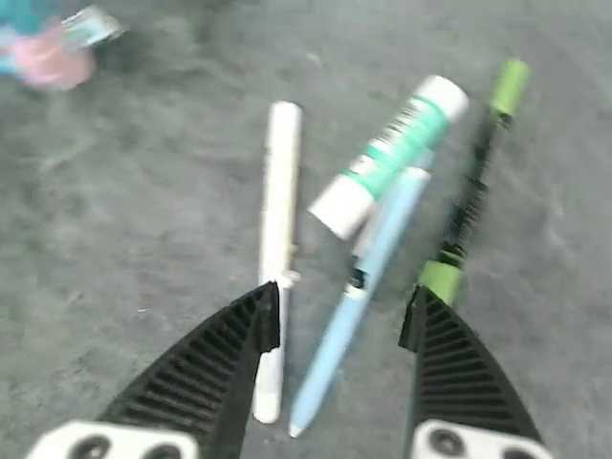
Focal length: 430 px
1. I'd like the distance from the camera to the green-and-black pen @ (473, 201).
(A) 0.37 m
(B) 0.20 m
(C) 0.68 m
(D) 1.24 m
B
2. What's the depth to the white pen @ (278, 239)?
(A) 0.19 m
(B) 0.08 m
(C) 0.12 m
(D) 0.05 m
A
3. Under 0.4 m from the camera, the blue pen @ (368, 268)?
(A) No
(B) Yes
B
